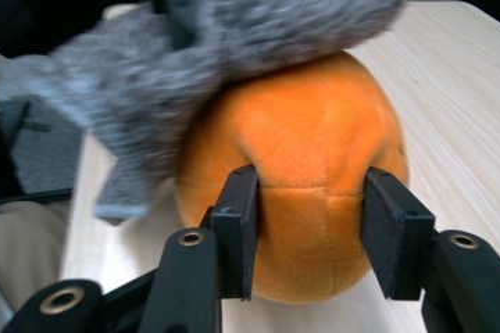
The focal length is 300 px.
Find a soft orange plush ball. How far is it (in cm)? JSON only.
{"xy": [302, 121], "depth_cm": 8.9}
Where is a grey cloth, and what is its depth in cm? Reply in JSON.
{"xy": [165, 83], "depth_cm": 10.1}
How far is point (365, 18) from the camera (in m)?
0.108
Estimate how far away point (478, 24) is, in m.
0.488
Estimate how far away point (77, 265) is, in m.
0.181
